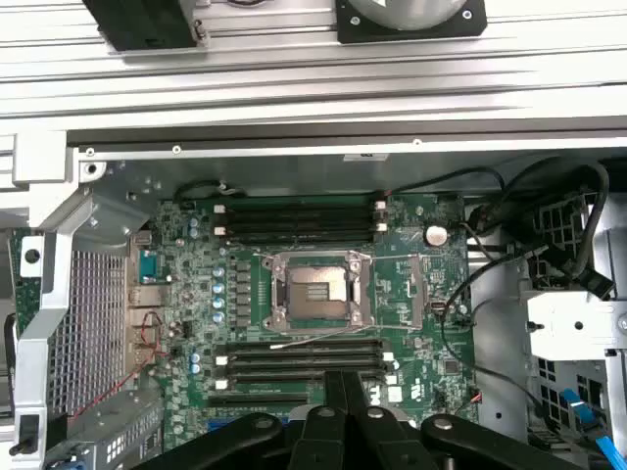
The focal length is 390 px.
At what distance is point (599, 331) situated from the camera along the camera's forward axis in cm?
26.8

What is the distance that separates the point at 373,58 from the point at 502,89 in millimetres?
139

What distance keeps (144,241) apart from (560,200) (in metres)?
0.362

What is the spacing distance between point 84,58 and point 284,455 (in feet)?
1.516

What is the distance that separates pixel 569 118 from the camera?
0.744 feet

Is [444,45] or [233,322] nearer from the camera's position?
[233,322]

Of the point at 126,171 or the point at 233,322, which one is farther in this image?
the point at 233,322

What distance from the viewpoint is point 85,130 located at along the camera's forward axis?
0.724 feet

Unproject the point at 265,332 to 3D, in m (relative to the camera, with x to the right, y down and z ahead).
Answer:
(-0.043, 0.086, 0.356)

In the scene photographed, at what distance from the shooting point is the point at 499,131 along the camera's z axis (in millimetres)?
225

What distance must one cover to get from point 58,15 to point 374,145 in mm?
412

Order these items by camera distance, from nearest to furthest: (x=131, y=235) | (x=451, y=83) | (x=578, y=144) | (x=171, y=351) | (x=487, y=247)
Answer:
(x=578, y=144), (x=131, y=235), (x=171, y=351), (x=487, y=247), (x=451, y=83)

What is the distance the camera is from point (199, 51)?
0.405 m

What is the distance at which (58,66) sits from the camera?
0.406 m

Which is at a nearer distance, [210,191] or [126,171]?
[126,171]

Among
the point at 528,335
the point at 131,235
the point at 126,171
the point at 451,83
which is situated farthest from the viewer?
the point at 451,83

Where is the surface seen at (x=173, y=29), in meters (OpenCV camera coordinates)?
(-0.134, -0.203, 0.369)

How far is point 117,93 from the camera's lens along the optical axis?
0.404 m

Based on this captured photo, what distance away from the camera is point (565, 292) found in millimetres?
273

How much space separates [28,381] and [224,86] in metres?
0.316

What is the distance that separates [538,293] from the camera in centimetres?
28.2

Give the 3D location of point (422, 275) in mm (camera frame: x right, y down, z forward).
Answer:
(103, 34, 361)

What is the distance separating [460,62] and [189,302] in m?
0.370
